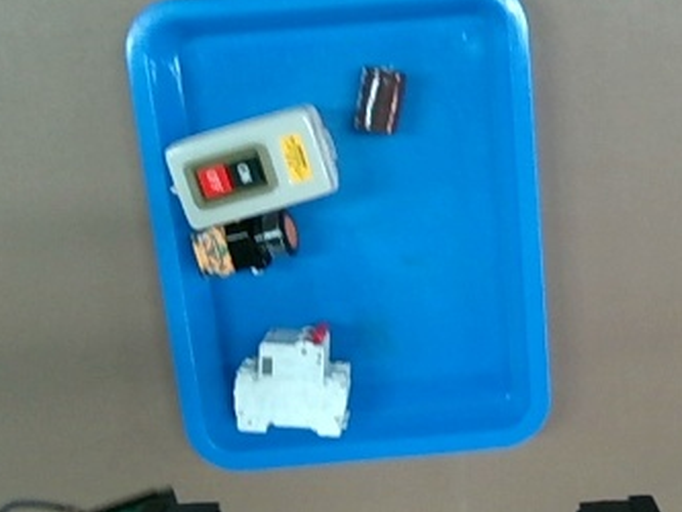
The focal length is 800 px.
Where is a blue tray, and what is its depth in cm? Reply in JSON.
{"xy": [418, 259], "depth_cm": 57.9}
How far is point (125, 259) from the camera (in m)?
0.57
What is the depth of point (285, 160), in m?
0.51
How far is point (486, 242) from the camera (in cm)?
57.8
